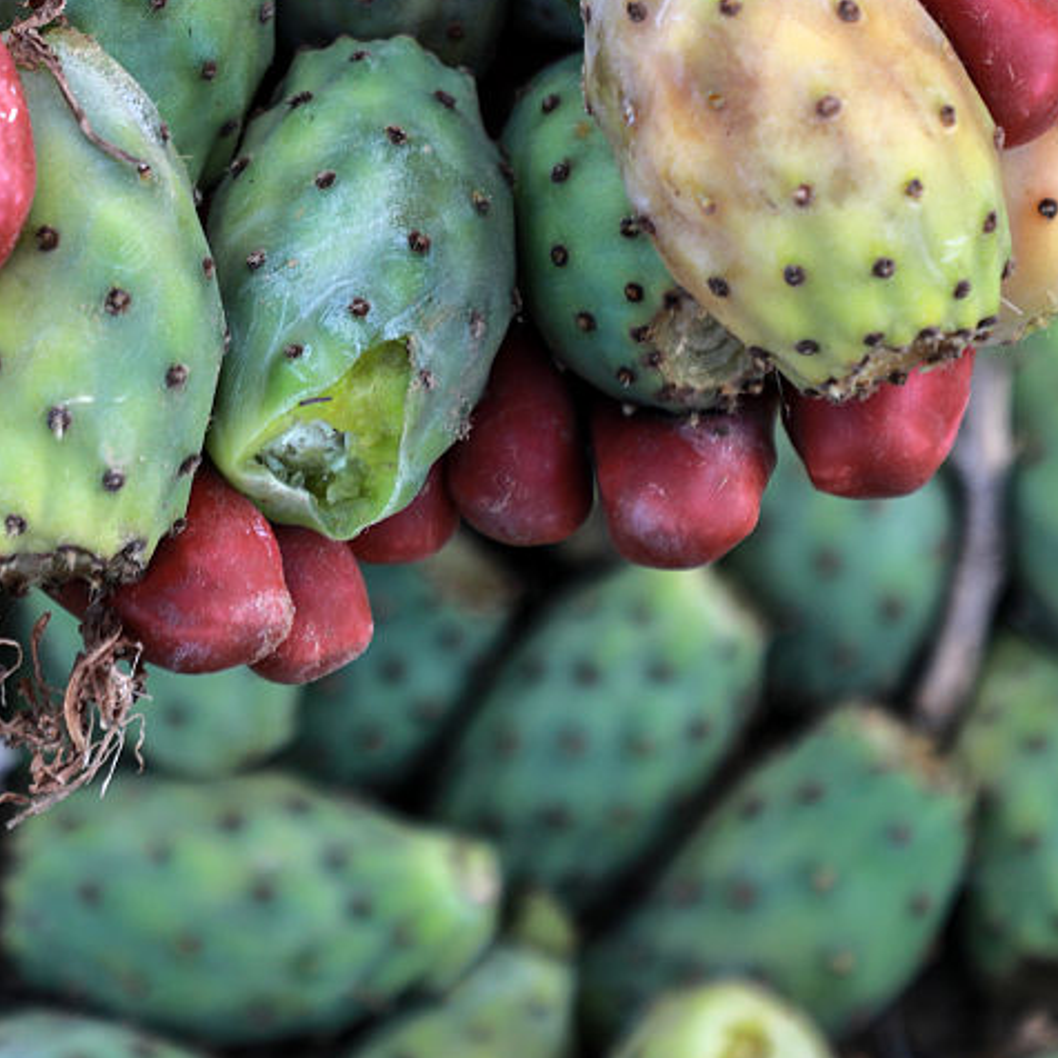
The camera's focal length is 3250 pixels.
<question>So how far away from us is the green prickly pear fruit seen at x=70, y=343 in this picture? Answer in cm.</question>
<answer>43.9cm.</answer>
